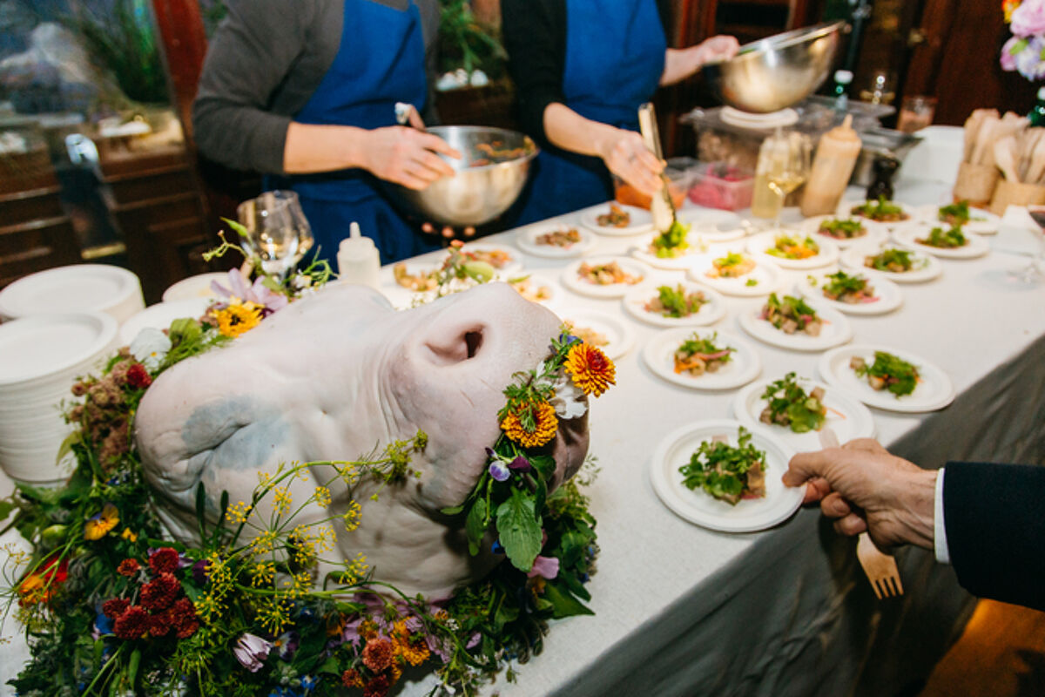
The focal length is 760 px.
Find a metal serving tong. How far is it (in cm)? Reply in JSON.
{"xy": [654, 146], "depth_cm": 117.3}
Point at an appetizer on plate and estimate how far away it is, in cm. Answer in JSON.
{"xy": [727, 470], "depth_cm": 72.5}
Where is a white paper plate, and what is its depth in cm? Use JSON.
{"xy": [707, 503], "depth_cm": 72.3}
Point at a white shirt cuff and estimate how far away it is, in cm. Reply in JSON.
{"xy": [940, 524], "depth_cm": 68.7}
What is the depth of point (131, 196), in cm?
170.3
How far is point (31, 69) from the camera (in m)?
1.465
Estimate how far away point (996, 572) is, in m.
0.669
